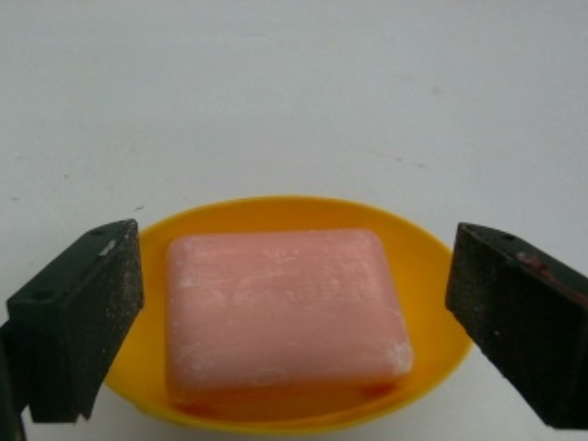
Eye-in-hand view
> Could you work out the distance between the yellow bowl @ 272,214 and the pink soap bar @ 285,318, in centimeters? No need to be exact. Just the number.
4
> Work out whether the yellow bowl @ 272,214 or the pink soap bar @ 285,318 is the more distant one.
yellow bowl
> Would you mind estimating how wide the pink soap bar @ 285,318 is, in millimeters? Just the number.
50
